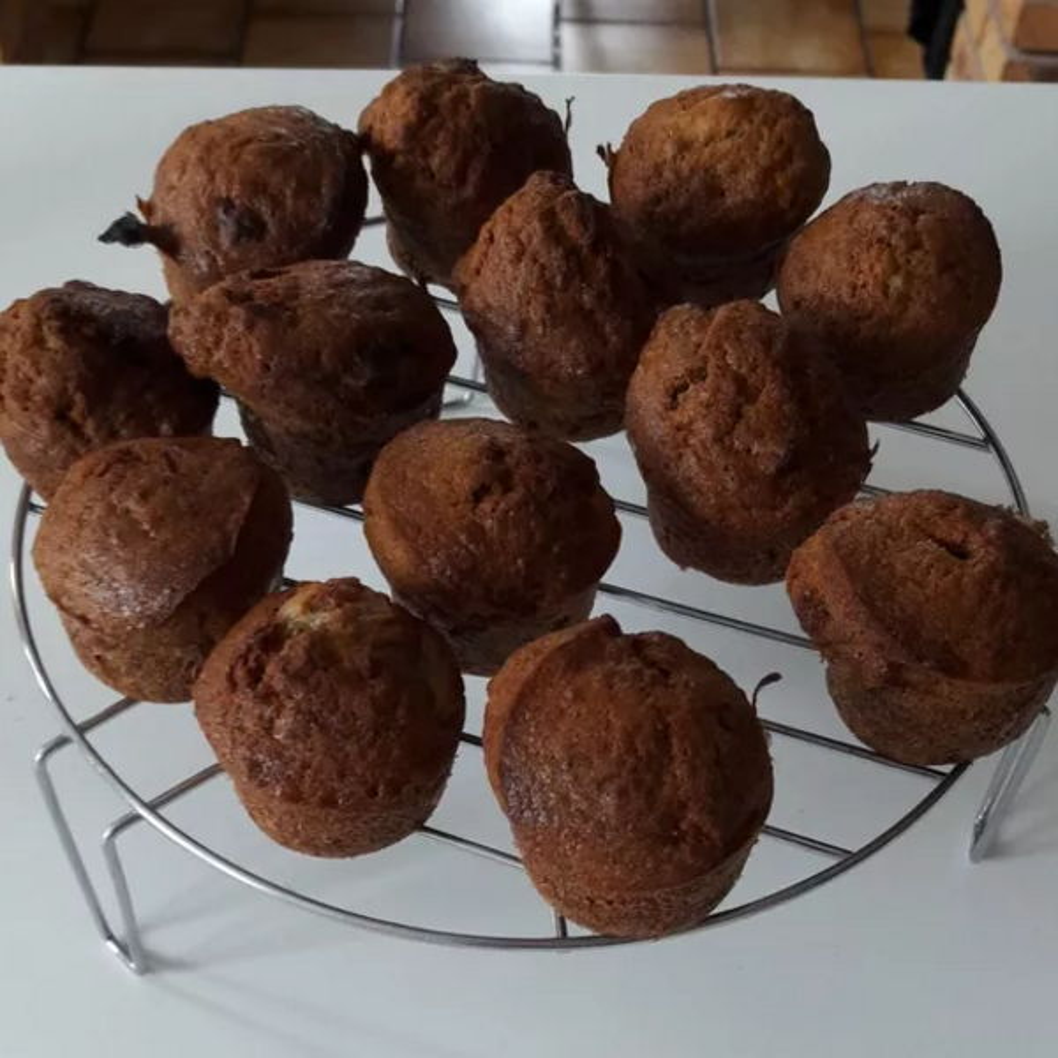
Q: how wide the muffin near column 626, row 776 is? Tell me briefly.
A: About 0.06m across.
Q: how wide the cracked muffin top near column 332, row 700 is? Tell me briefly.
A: About 0.06m across.
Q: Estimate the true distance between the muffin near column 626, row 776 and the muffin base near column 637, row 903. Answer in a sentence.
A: My estimate is 0.03m.
